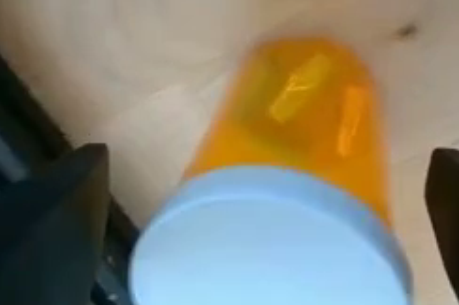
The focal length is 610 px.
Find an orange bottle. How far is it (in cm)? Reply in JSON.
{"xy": [281, 223], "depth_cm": 8.9}
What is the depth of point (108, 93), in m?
0.166
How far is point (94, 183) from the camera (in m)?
0.092
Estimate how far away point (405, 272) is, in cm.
9.0
